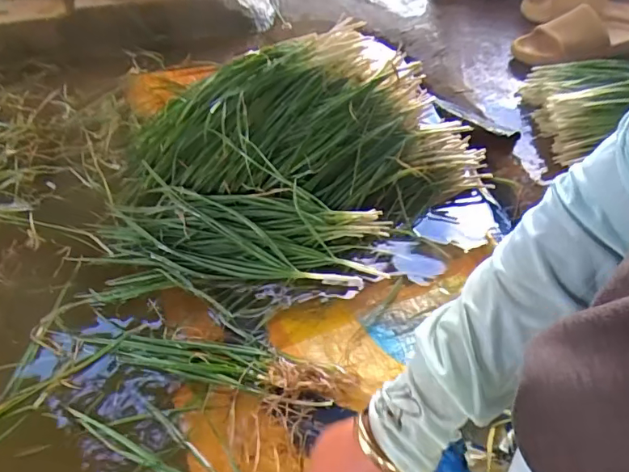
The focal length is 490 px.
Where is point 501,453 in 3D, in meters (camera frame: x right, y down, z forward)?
(0.179, 0.209, 0.470)

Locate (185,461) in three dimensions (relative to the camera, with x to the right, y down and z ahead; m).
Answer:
(-0.121, 0.212, 0.462)

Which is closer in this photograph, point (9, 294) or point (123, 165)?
point (9, 294)

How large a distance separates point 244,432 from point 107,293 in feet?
0.825

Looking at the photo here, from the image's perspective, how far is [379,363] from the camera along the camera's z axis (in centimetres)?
54.1

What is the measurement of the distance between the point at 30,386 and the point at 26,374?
0.016 metres

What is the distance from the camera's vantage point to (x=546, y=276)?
12.49 inches

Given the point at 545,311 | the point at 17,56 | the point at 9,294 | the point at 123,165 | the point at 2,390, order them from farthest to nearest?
the point at 17,56 → the point at 123,165 → the point at 9,294 → the point at 2,390 → the point at 545,311

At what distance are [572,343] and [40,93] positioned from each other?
1.116 metres

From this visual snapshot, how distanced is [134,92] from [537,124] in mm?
735

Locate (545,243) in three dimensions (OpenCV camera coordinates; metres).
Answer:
(0.152, 0.005, 0.322)

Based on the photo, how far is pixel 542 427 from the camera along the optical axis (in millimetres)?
197

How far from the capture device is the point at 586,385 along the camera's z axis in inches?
7.20

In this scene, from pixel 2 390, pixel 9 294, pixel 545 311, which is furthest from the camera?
pixel 9 294

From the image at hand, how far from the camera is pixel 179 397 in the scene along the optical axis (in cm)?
52.0

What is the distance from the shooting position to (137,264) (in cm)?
64.1

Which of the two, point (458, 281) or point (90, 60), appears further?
point (90, 60)

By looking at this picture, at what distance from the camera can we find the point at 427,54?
39.51 inches

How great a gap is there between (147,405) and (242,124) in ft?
1.239

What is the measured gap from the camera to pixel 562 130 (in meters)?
0.729

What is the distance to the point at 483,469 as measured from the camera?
1.520 ft

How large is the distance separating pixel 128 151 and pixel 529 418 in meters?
0.762

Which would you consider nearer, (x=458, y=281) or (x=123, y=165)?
(x=458, y=281)
